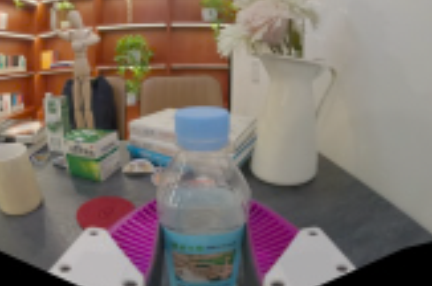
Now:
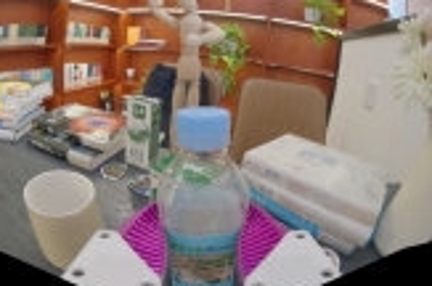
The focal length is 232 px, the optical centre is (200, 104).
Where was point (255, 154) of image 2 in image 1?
[138, 122]
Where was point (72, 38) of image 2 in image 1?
out of view
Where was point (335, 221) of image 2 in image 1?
hidden
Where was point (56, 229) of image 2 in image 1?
[6, 170]
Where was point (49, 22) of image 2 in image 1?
out of view
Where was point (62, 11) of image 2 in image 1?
out of view
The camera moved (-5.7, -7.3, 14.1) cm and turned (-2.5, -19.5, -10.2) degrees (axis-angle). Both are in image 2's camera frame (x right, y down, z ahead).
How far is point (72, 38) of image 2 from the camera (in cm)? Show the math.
Match in image 1: out of view, so can't triangulate
Depth by eye ≈ 188.3 cm
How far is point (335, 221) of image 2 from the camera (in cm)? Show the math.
Match in image 1: hidden, so can't triangulate
Depth by eye ≈ 23.3 cm
